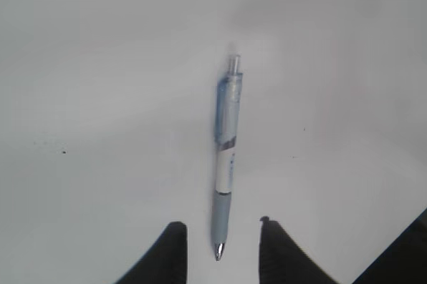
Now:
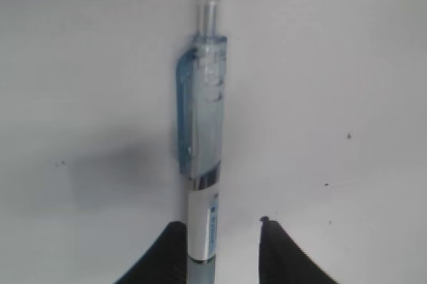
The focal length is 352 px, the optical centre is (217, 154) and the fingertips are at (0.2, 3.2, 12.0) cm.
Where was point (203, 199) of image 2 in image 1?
[226, 155]
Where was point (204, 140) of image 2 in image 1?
[228, 123]
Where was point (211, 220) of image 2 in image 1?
[230, 168]
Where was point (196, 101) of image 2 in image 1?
[226, 103]
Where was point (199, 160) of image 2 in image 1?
[225, 133]
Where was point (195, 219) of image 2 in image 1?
[221, 167]
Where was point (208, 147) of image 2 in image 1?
[230, 127]
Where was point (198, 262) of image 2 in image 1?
[221, 194]
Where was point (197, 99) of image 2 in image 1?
[226, 102]
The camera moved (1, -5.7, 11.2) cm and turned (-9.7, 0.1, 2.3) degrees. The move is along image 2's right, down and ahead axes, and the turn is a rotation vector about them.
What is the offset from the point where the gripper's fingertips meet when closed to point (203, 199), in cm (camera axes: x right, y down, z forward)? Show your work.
In image 1: (226, 155)
Lens distortion: small
With the camera's turn undone = (226, 155) rotated by (9.7, -0.1, -2.3) degrees = (224, 95)
Disparity in y = 95 − 199 = -104 px
Pixels from centre = 95 − 154 = -59 px
Depth = (focal length × move down − pixels from centre × move ahead) ÷ disparity = (352 × (-5.7) − (-59) × 11.2) ÷ (-104) = (-2006.4 − (-660.8)) ÷ (-104) = -1345.6 ÷ (-104) = 12.9 cm
Right of the camera = (x − centre x) × depth ÷ focal length = (203 − 217) × 12.9 ÷ 352 = -0.5 cm
Down from the camera = (y − centre y) × depth ÷ focal length = (199 − 154) × 12.9 ÷ 352 = 1.6 cm
Offset = (right, down, depth) − fingertips = (-0.5, 1.6, 12.9) − (0.2, 3.2, 12.0) = (-0.7, -1.6, 0.9) cm
Would the fingertips close on that exact spot? maybe
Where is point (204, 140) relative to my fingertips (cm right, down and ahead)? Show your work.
In image 1: (228, 123)
Lens distortion: small
With the camera's turn undone = (228, 123) rotated by (9.7, -0.1, -2.3) degrees = (225, 61)
Disparity in y = 61 − 140 = -79 px
Pixels from centre = 61 − 154 = -93 px
Depth = (focal length × move down − pixels from centre × move ahead) ÷ disparity = (352 × (-5.7) − (-93) × 11.2) ÷ (-79) = (-2006.4 − (-1041.6)) ÷ (-79) = -964.8 ÷ (-79) = 12.2 cm
Right of the camera = (x − centre x) × depth ÷ focal length = (204 − 217) × 12.2 ÷ 352 = -0.5 cm
Down from the camera = (y − centre y) × depth ÷ focal length = (140 − 154) × 12.2 ÷ 352 = -0.5 cm
Offset = (right, down, depth) − fingertips = (-0.5, -0.5, 12.2) − (0.2, 3.2, 12.0) = (-0.7, -3.7, 0.2) cm
Would the fingertips close on that exact spot? no
